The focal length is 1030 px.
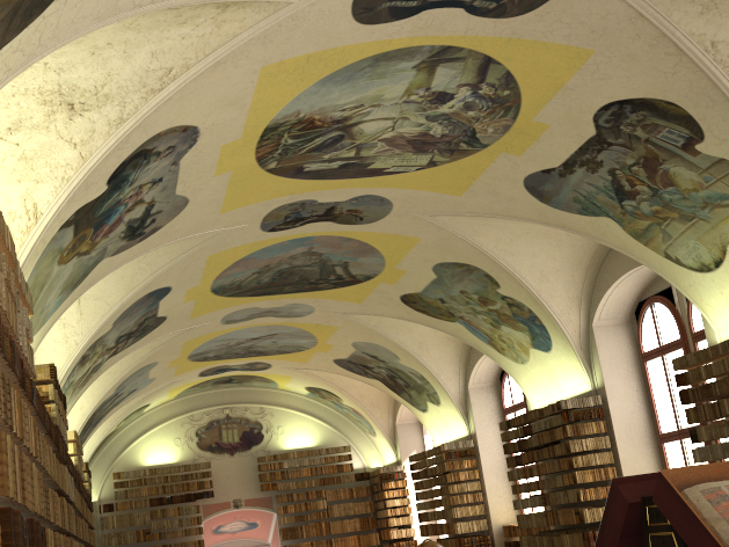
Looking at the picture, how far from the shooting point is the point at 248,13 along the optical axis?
34.9ft

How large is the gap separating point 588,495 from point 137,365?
11.9 meters

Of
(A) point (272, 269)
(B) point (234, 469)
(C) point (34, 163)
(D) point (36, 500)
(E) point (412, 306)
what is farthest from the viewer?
(B) point (234, 469)

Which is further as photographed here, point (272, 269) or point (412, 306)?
point (412, 306)

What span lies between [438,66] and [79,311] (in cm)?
858

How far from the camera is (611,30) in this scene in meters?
12.6

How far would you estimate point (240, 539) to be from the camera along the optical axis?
38.4m

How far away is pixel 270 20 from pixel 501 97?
15.0 ft

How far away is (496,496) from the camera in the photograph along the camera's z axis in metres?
28.1

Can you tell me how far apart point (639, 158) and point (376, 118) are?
12.7ft

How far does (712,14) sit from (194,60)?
19.6 ft

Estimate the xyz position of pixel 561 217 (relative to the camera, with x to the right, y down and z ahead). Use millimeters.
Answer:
(3334, -955, 17790)

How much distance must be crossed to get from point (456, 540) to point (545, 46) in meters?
17.8

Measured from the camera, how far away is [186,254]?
18.4 m

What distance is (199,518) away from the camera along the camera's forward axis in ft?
115

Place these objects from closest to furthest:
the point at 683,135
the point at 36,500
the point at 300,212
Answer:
the point at 36,500
the point at 683,135
the point at 300,212

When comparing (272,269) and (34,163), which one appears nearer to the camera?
(34,163)

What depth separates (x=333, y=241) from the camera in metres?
20.6

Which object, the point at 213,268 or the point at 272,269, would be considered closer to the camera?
the point at 213,268

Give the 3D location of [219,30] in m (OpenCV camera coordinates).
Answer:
(-1.52, -2.55, 10.73)

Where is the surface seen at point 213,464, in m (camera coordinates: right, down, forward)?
(-5.38, 6.81, 36.38)

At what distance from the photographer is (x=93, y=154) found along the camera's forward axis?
11255 mm

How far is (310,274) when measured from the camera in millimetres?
22905
